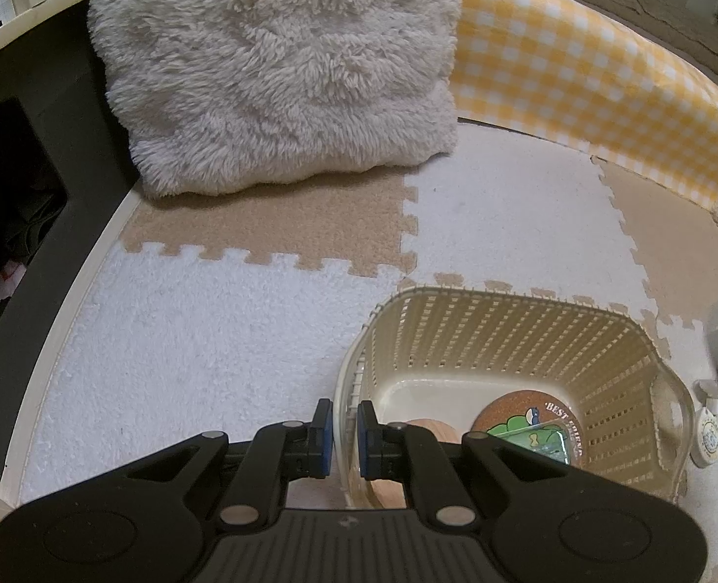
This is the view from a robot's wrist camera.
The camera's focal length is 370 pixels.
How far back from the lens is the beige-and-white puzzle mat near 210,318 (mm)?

282

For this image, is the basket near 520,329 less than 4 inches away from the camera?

no

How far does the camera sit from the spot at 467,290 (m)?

0.192

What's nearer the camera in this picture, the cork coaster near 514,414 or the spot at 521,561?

spot at 521,561

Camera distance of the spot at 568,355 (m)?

0.230

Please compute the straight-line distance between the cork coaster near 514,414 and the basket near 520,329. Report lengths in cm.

6.9

